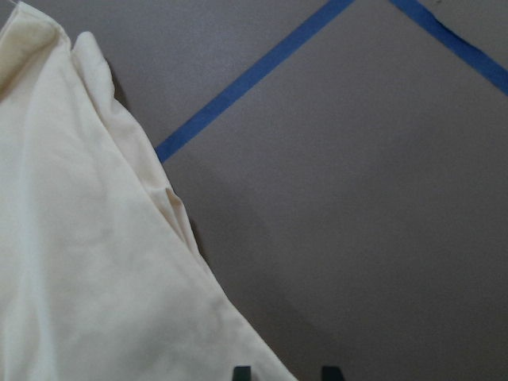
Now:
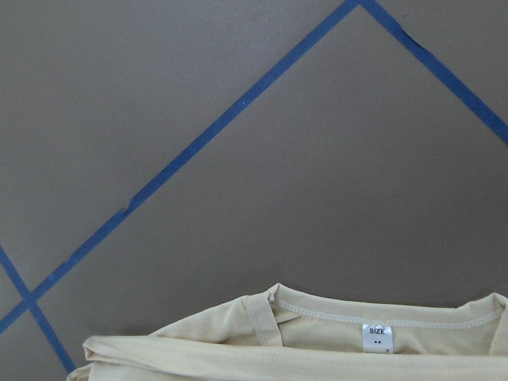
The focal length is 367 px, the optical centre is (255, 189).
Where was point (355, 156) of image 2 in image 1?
[375, 204]
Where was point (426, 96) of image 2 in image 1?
[481, 114]
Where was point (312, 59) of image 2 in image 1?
[305, 61]
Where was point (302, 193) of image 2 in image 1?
[290, 262]
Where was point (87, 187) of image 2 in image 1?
out of view
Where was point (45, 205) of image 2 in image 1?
out of view
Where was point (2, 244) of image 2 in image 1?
out of view
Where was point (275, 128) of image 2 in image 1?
[249, 158]
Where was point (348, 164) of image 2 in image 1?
[365, 216]
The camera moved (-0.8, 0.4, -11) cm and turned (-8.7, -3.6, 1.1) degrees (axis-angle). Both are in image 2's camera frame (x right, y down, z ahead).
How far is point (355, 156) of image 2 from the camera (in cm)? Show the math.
Match in image 1: (375, 204)
Lens distortion: small
With the camera's turn undone = (375, 204) rotated by (8.7, 3.6, -1.1) degrees = (402, 145)
Parallax in x = 402 − 355 = 47 px
Pixels from centre = 402 − 255 = 147 px
Depth = (focal length × move right − pixels from centre × move ahead) ÷ parallax = (367 × (-0.8) − 147 × (-11)) ÷ 47 = (-293.6 − (-1617)) ÷ 47 = 1323.4 ÷ 47 = 28.2 cm
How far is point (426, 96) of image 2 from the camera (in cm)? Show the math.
Match in image 1: (481, 114)
Lens distortion: small
With the camera's turn undone = (481, 114) rotated by (8.7, 3.6, -1.1) degrees = (524, 44)
Parallax in x = 524 − 426 = 98 px
Pixels from centre = 524 − 255 = 269 px
Depth = (focal length × move right − pixels from centre × move ahead) ÷ parallax = (367 × (-0.8) − 269 × (-11)) ÷ 98 = (-293.6 − (-2959)) ÷ 98 = 2665.4 ÷ 98 = 27.2 cm
